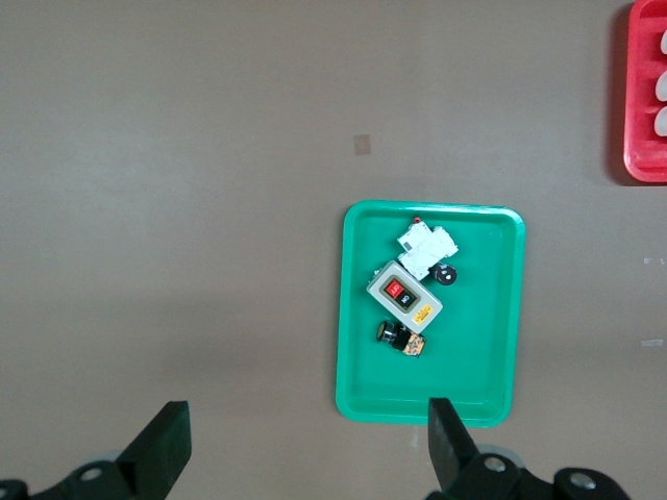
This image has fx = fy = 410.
### Suppose a half-photo thumbnail must include the part of the red tray at pixel (644, 148). Which half, left or right, should it show?
right

### Starting at the middle of the photo, does the path to the green tray at pixel (464, 365) head towards or away from the right border?
towards

